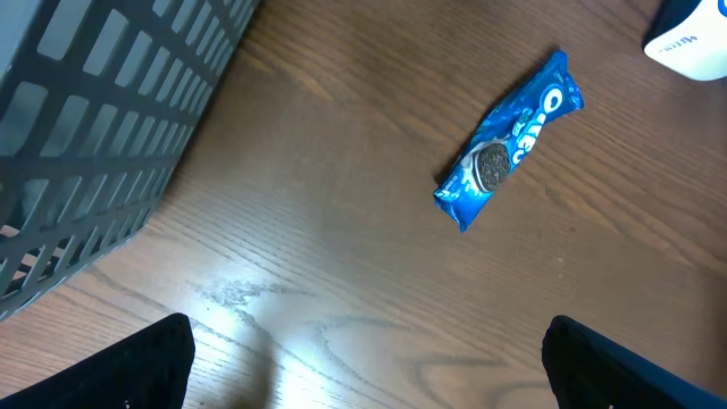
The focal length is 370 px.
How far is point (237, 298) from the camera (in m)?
0.366
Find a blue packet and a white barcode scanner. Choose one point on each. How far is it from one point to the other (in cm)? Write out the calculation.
Blue packet: at (546, 98), depth ≈ 34.0 cm
White barcode scanner: at (687, 38), depth ≈ 35.2 cm
Difference across the image ≈ 15.5 cm
Depth difference = 35.2 − 34.0 = 1.2 cm
Total distance = √(difference across the image² + depth difference²) = √(15.5² + 1.2²) = 15.5 cm
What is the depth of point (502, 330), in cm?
40.3
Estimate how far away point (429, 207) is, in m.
0.381
